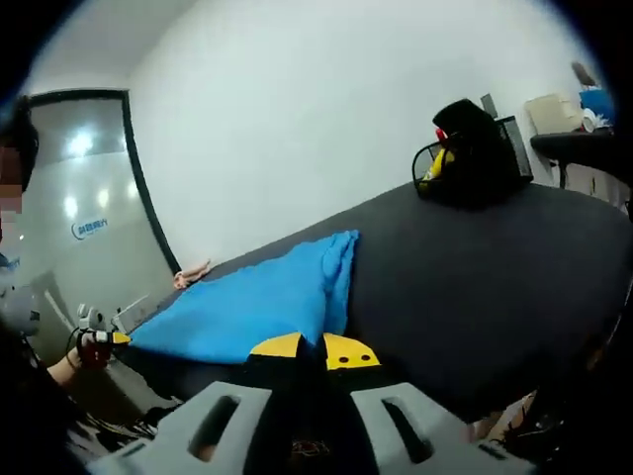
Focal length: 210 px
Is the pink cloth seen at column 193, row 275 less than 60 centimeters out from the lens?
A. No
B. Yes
A
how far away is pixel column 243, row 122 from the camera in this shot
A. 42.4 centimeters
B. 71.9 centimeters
B
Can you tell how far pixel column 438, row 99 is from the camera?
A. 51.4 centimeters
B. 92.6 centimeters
A
